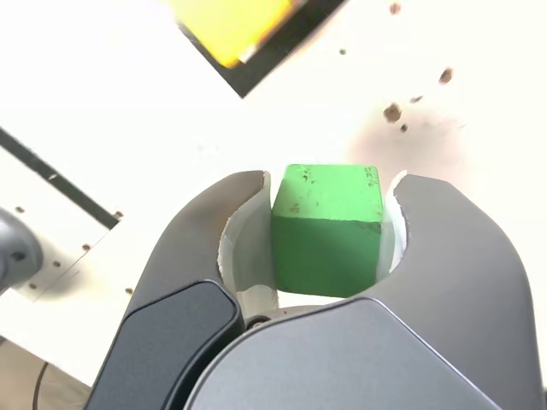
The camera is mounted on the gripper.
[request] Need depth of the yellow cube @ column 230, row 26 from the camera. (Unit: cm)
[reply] 14.7 cm.
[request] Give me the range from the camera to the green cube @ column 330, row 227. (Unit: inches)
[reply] 4.3 in.
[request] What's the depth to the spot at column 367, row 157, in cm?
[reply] 25.5 cm.
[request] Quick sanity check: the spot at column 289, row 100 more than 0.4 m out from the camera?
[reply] No.
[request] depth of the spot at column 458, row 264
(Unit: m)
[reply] 0.067 m.
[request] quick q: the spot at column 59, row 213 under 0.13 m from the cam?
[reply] No.
